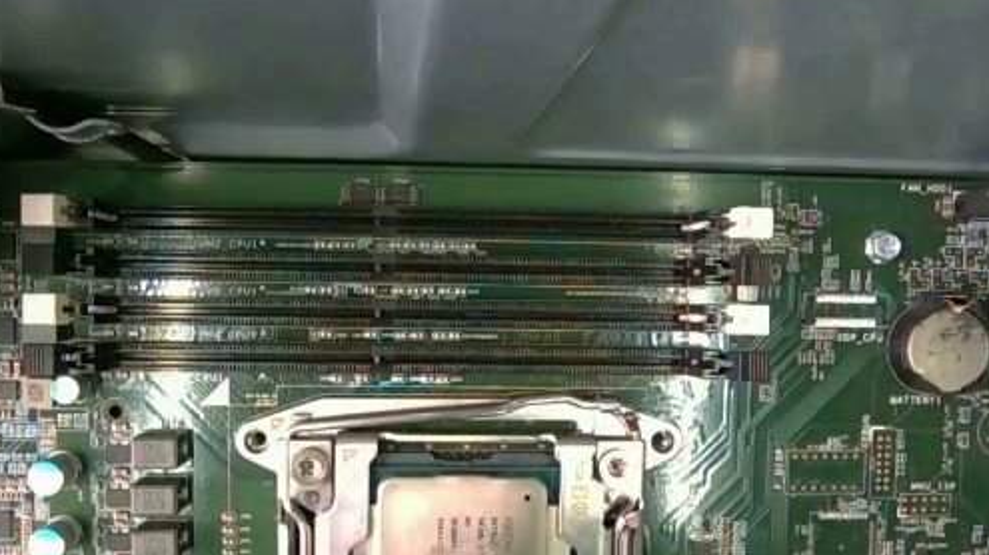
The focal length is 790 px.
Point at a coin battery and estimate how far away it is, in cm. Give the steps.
Pixel: (936, 338)
Opposite edges: (941, 304), (941, 394)
Apparent span = 394 − 304 = 90 px
Physical span ≈ 2.1 cm
Distance = focal length × physical span ÷ apparent span = 790 × 2.1 ÷ 90 = 18.4 cm
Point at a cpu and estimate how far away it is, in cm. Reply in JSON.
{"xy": [476, 524], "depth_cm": 17.9}
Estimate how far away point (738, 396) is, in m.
0.19
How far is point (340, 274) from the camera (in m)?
0.18
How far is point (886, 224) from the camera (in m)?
0.19
